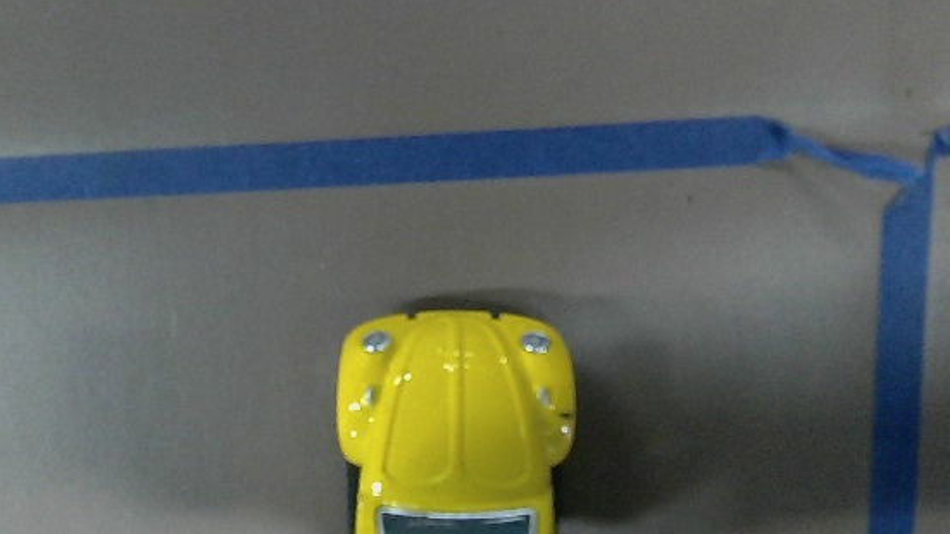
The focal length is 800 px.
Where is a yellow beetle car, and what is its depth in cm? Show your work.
Position in the image: (454, 397)
Opposite edges: (354, 525), (552, 525)
Span in the image = 552 - 354 = 198 px
Physical span: about 3.8 cm
Distance = focal length * physical span / span in the image = 800 * 3.8 / 198 = 15.4 cm
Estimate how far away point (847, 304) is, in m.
0.175
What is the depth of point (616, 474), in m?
0.184
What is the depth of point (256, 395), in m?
0.186
